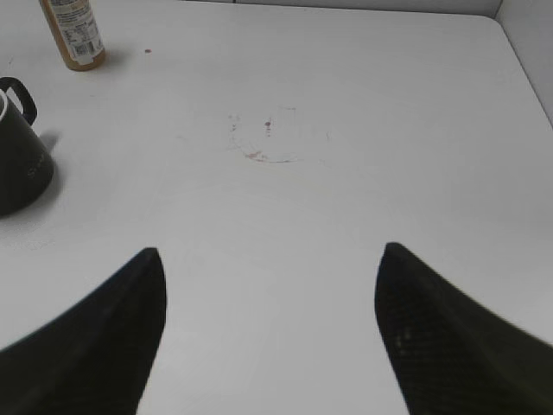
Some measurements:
**Question:** Which is nearest the camera out of the spot at pixel [514, 386] and the spot at pixel [153, 132]?
**Answer:** the spot at pixel [514, 386]

**Question:** Please compare the spot at pixel [279, 194] and the spot at pixel [103, 402] and say which is nearer to the camera.
**Answer:** the spot at pixel [103, 402]

**Question:** Depth reading at the spot at pixel [217, 219]?
**Answer:** 0.388m

**Question:** Which one is more in the foreground, the spot at pixel [308, 367] or the spot at pixel [225, 79]?
**Answer:** the spot at pixel [308, 367]

**Question:** Please compute the straight-line distance between the spot at pixel [279, 194] and the spot at pixel [308, 367].
**Answer:** 0.160m

